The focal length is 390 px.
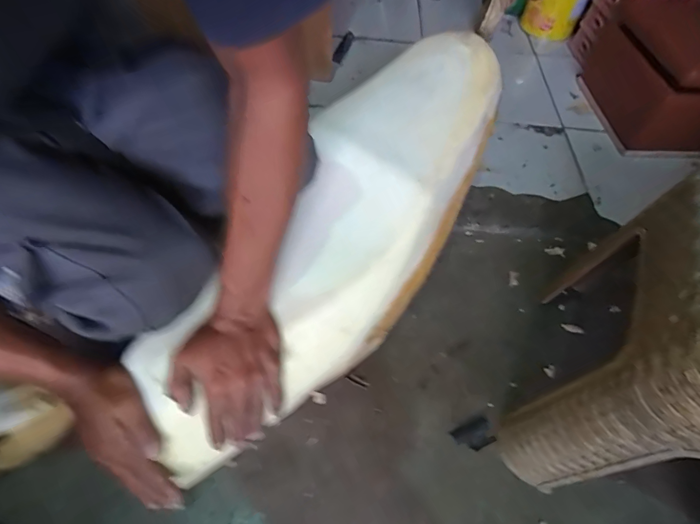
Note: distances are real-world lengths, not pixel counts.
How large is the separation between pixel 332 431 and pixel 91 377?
278 millimetres

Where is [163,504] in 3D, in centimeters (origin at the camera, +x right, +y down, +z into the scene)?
(-20.0, 26.0, 41.7)

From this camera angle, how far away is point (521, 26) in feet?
3.467

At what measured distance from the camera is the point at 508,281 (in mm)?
651

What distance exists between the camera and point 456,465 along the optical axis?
48.5 cm

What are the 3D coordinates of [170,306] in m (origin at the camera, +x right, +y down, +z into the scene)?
(-0.175, 0.043, 0.379)

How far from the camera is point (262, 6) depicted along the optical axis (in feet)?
0.839

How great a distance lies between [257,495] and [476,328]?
376mm

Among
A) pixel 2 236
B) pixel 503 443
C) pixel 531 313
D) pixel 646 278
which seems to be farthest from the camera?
pixel 531 313

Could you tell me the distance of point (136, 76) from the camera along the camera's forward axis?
44.7cm

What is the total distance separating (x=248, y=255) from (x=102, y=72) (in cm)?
27.1

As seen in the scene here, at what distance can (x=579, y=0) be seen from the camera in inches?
37.49

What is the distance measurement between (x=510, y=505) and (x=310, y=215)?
1.408ft

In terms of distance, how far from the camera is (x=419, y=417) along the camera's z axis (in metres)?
0.515

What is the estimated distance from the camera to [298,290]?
469mm

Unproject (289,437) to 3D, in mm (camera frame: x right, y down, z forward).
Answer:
(-76, 220, 489)

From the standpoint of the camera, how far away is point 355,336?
1.602 ft

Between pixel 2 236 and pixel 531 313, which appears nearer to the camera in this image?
pixel 2 236

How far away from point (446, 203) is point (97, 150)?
0.424 metres

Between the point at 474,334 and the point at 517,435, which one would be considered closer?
the point at 517,435

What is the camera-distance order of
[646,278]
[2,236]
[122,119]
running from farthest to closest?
[122,119]
[646,278]
[2,236]

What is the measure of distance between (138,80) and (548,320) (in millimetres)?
654

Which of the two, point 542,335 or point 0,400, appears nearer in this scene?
point 0,400
